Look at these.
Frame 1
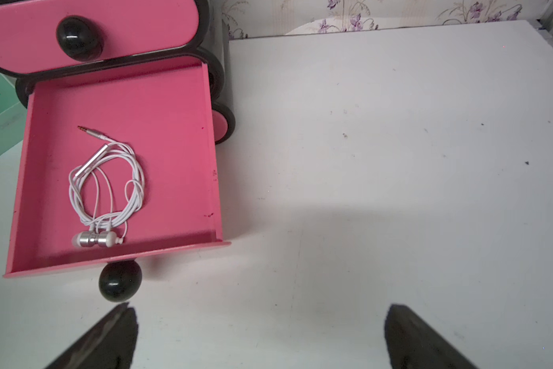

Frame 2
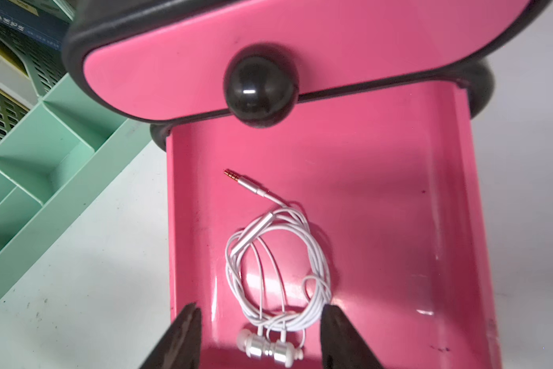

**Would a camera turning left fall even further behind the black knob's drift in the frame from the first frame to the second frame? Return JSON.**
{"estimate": "yes"}

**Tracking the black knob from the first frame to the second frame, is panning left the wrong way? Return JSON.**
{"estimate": "yes"}

